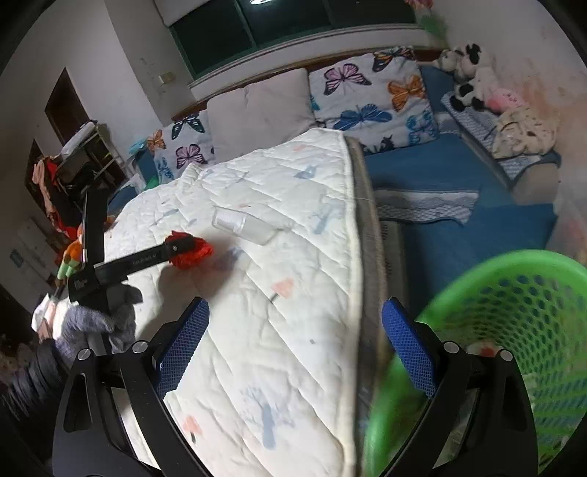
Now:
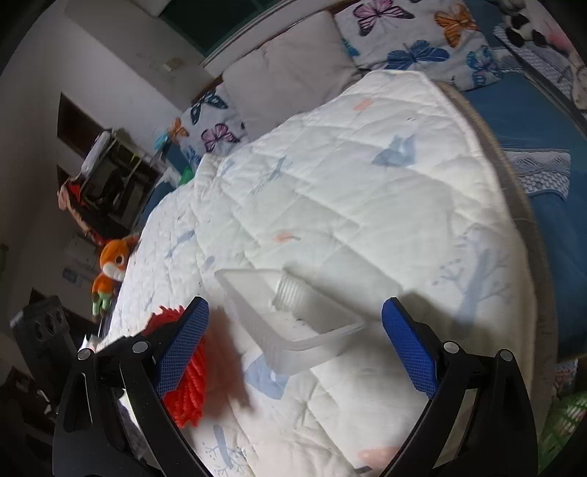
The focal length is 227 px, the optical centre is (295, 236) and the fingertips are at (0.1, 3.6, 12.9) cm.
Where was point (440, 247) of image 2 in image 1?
[314, 206]
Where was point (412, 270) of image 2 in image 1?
[300, 214]
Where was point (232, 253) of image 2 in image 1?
[209, 216]
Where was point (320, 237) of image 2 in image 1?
[261, 205]
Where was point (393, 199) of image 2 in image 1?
[298, 190]
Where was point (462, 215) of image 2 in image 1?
[328, 196]
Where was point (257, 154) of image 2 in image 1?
[230, 169]
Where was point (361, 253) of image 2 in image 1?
[279, 211]
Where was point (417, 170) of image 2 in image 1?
[313, 180]
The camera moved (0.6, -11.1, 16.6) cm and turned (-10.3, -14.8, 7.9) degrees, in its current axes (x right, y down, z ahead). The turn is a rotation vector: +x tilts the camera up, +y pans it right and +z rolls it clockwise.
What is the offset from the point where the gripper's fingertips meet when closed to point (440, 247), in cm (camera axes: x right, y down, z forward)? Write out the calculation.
Match in image 1: (314, 206)
Lens distortion: large, but it has little effect on this depth
Without the rotation = (314, 206) rotated by (10.3, 14.8, -7.9) degrees = (370, 153)
Shift in y = 153 − 247 = -94 px
Pixels from centre = 153 − 236 = -83 px
Depth = (focal length × move down − pixels from centre × move ahead) ÷ shift = (227 × (-11.1) − (-83) × 16.6) ÷ (-94) = (-2519.7 − (-1377.8)) ÷ (-94) = -1141.9 ÷ (-94) = 12.1 cm
Right of the camera ≈ 9.1 cm
Down from the camera ≈ 0.6 cm
Offset = (right, down, depth) − fingertips = (9.1, 0.6, 12.1) − (0.1, 3.6, 12.9) = (9.0, -3.0, -0.8) cm
Between the fingers? no
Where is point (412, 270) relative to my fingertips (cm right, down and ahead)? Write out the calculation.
Match in image 1: (300, 214)
Lens distortion: large, but it has little effect on this depth
Without the rotation = (300, 214) rotated by (10.3, 14.8, -7.9) degrees = (355, 165)
Shift in y = 165 − 270 = -105 px
Pixels from centre = 165 − 236 = -71 px
Depth = (focal length × move down − pixels from centre × move ahead) ÷ shift = (227 × (-11.1) − (-71) × 16.6) ÷ (-105) = (-2519.7 − (-1178.6)) ÷ (-105) = -1341.1 ÷ (-105) = 12.8 cm
Right of the camera ≈ 7.4 cm
Down from the camera ≈ 2.1 cm
Offset = (right, down, depth) − fingertips = (7.4, 2.1, 12.8) − (0.1, 3.6, 12.9) = (7.3, -1.5, -0.1) cm
Between the fingers? no
